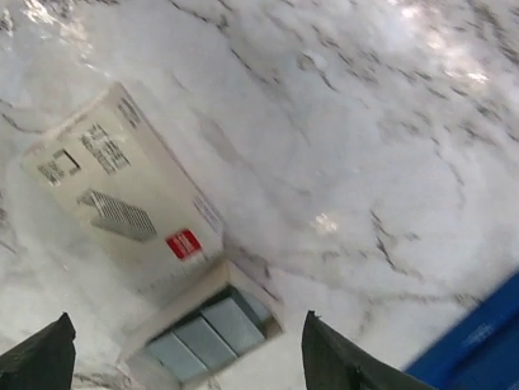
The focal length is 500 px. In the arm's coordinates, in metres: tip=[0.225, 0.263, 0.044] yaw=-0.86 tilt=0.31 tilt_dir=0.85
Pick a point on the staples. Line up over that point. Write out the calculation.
Staples: at (207, 332)
Spot straight below the gripper: (191, 292)
Offset right in the picture ≈ 0.005 m
Offset up in the picture ≈ -0.014 m
Picture right, in the arm's axes = (cos(yaw), sin(yaw)) = (cos(-0.86), sin(-0.86)) = (0.652, -0.758)
Picture up, in the arm's axes = (-sin(yaw), cos(yaw)) = (0.758, 0.652)
Move = offset right · picture right + offset up · picture up = 0.005 · (0.652, -0.758) + (-0.014) · (0.758, 0.652) = (-0.007, -0.013) m
Target = tip + move = (0.225, 0.263) + (-0.007, -0.013) = (0.218, 0.250) m
Distance to move = √((-0.007)² + (-0.013)²) = 0.015 m
Already lined up (within 0.02 m)? 0.015 < 0.02, so yes
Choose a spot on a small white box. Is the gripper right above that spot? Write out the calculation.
Small white box: at (131, 188)
Spot straight below the gripper: (191, 292)
Offset right in the picture ≈ -0.015 m
Offset up in the picture ≈ 0.041 m
Picture right, in the arm's axes = (cos(yaw), sin(yaw)) = (cos(-0.86), sin(-0.86)) = (0.652, -0.758)
Picture up, in the arm's axes = (-sin(yaw), cos(yaw)) = (0.758, 0.652)
Move = offset right · picture right + offset up · picture up = -0.015 · (0.652, -0.758) + 0.041 · (0.758, 0.652) = (0.021, 0.038) m
Target = tip + move = (0.225, 0.263) + (0.021, 0.038) = (0.246, 0.301) m
Distance to move = √(0.021² + 0.038²) = 0.043 m
Lined up (within 0.02 m)? 0.043 ≥ 0.02, so no
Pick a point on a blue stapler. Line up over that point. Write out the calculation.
Blue stapler: at (509, 338)
Spot straight below the gripper: (191, 292)
Offset right in the picture ≈ 0.107 m
Offset up in the picture ≈ -0.014 m
Picture right, in the arm's axes = (cos(yaw), sin(yaw)) = (cos(-0.86), sin(-0.86)) = (0.652, -0.758)
Picture up, in the arm's axes = (-sin(yaw), cos(yaw)) = (0.758, 0.652)
Move = offset right · picture right + offset up · picture up = 0.107 · (0.652, -0.758) + (-0.014) · (0.758, 0.652) = (0.059, -0.090) m
Target = tip + move = (0.225, 0.263) + (0.059, -0.090) = (0.284, 0.173) m
Distance to move = √(0.059² + (-0.090)²) = 0.108 m
Already lined up (within 0.02 m)? 0.108 ≥ 0.02, so no
